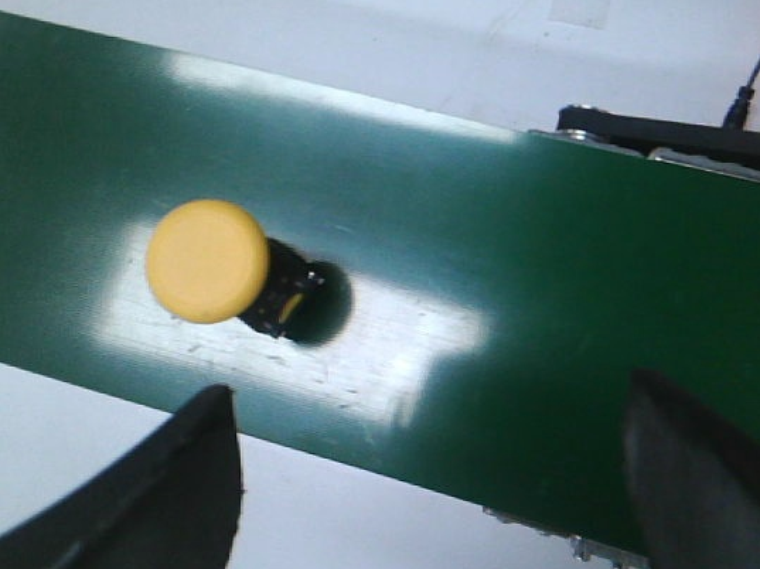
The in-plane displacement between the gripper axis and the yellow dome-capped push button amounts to 0.052 m left and 0.012 m up.
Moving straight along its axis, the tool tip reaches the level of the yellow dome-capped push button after 0.047 m.
